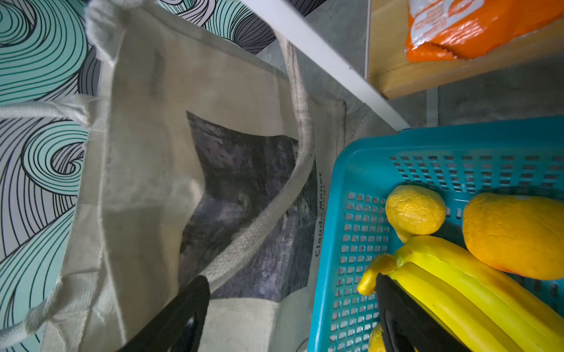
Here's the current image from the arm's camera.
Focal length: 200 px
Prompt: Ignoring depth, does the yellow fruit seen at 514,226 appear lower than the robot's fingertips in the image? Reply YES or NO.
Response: NO

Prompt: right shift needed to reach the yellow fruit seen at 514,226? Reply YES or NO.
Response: YES

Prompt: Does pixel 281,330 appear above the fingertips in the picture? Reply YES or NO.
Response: NO

